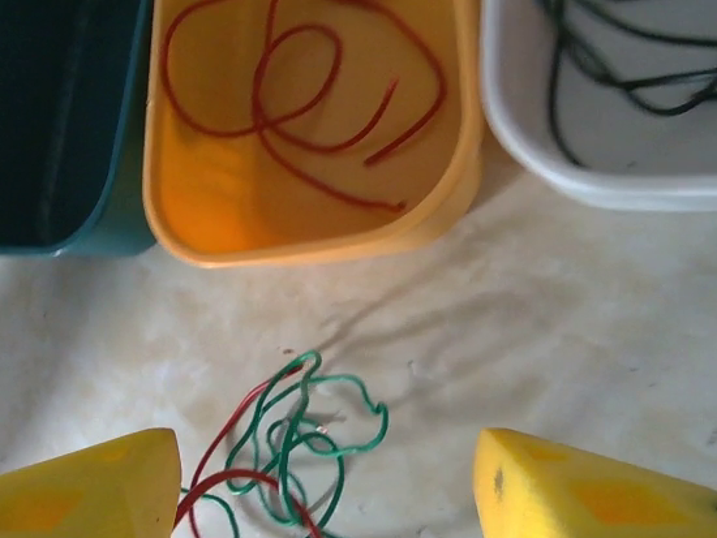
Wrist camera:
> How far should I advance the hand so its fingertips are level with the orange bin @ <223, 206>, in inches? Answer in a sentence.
Ignoring sideways offset, the orange bin @ <223, 206> is ahead of the fingertips along the tool axis by 8.0 in.
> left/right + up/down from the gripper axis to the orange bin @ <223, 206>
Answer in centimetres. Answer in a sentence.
The sideways and vertical offset from the gripper's axis to the orange bin @ <223, 206> is 5.6 cm left and 2.5 cm down.
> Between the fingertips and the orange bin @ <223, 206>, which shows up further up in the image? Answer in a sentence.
The orange bin @ <223, 206> is further up in the image.
